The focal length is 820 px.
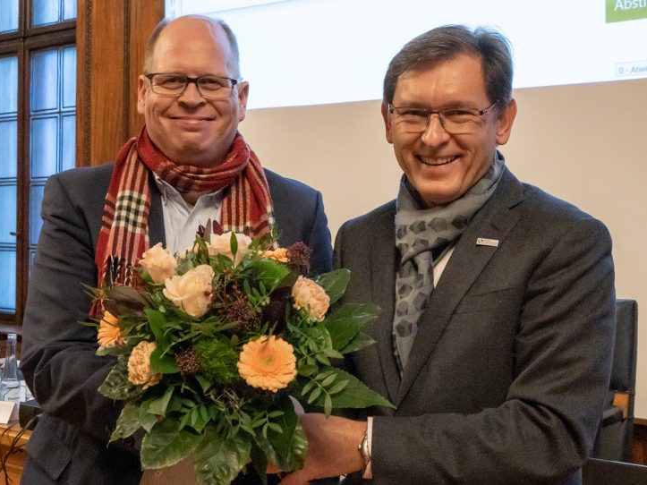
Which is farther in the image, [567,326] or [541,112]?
[541,112]

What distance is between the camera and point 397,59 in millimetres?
1448

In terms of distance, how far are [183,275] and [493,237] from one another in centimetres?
54

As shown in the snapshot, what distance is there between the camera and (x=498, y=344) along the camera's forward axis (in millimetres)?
1358

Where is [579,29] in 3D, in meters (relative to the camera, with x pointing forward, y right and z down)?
(2.55, 0.80, -0.66)

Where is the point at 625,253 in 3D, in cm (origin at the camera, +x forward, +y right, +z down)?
(260, 96, 4)

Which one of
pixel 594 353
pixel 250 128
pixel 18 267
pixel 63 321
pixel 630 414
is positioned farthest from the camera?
pixel 18 267

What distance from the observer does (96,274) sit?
5.92ft

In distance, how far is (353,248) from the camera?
1.59m

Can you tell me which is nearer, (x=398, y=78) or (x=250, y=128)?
(x=398, y=78)

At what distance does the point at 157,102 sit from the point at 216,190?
0.78ft

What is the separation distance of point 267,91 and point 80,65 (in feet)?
4.26

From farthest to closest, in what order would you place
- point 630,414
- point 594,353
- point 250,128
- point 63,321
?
point 250,128, point 630,414, point 63,321, point 594,353

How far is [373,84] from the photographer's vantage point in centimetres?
300

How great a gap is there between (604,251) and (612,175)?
4.47ft

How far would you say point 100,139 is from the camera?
4.01 m

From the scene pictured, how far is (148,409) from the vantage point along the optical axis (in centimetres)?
115

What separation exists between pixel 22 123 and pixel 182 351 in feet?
20.0

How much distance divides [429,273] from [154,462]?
589mm

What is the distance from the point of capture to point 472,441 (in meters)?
1.30

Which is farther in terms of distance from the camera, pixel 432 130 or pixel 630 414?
pixel 630 414

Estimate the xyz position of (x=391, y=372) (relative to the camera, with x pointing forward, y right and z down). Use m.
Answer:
(1.43, 0.12, 0.23)

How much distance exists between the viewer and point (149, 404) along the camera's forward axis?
1169 mm
